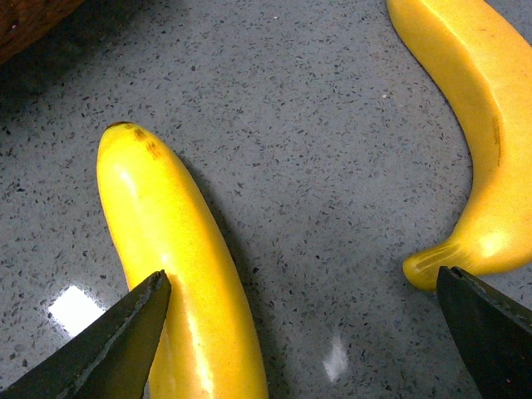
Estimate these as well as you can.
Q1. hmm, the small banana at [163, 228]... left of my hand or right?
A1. left

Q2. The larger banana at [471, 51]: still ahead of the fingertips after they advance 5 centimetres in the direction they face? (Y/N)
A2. Y

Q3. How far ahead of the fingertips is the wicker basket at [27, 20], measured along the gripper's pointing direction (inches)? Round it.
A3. 4 inches

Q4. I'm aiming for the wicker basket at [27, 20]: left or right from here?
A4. left

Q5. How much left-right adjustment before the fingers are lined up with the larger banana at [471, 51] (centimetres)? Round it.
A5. right 9 centimetres

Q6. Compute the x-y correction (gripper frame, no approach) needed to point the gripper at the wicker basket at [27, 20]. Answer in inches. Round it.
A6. left 5 inches, up 3 inches

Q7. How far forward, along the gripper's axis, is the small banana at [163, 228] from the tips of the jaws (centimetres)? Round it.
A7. 2 centimetres

